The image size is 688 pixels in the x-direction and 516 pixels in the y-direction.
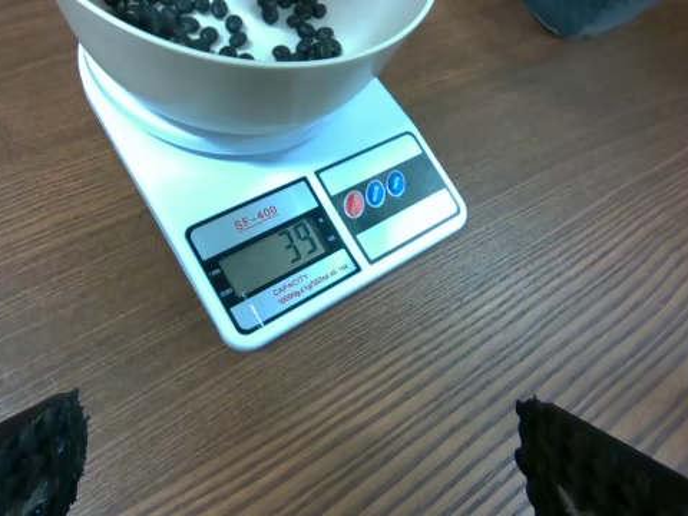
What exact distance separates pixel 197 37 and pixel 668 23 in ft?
1.419

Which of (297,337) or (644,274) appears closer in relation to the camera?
(297,337)

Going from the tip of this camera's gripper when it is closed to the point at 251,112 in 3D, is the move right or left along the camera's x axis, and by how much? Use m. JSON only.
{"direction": "left", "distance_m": 0.028}

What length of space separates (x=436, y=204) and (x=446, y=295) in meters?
0.051

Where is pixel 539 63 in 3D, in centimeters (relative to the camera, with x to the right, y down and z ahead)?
(14.8, -14.8, 36.4)

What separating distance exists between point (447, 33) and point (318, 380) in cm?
27.2

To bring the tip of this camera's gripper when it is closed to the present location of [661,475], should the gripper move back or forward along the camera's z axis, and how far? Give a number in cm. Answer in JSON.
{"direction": "back", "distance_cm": 2.7}

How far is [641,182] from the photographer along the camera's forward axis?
1.123 ft

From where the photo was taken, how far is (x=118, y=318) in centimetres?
20.6

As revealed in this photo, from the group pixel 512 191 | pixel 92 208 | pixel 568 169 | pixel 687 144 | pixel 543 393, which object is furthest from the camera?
pixel 687 144

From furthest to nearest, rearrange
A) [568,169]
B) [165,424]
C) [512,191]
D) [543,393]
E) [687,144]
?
[687,144], [568,169], [512,191], [543,393], [165,424]

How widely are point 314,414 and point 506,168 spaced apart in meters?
0.201

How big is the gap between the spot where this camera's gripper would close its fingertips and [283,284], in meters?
0.125

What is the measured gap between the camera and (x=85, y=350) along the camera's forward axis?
197 millimetres

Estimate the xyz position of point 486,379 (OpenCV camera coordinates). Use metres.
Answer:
(0.074, 0.063, 0.248)

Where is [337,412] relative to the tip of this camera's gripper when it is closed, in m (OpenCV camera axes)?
(0.004, 0.039, 0.124)

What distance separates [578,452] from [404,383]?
0.511 ft

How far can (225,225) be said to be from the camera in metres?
0.214

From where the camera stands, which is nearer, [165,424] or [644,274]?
[165,424]

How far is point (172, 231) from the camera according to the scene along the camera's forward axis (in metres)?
0.206

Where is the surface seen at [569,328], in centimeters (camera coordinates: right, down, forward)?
(12.9, 4.1, 27.5)

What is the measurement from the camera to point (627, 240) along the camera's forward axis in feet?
1.037

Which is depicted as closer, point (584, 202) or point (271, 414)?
point (271, 414)

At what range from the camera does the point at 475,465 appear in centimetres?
22.9

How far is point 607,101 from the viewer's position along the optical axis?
0.369 metres

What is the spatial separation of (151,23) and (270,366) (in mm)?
174

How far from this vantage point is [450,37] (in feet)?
1.141
